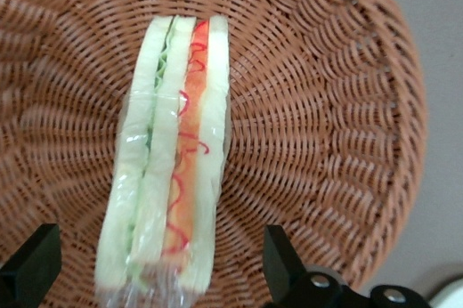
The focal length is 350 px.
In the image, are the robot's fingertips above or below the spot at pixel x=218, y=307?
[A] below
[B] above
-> [B]
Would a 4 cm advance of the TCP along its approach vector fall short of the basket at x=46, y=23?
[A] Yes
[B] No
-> [A]
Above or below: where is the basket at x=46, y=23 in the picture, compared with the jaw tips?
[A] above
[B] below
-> [A]
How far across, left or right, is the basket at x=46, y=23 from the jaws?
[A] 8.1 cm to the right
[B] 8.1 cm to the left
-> [B]
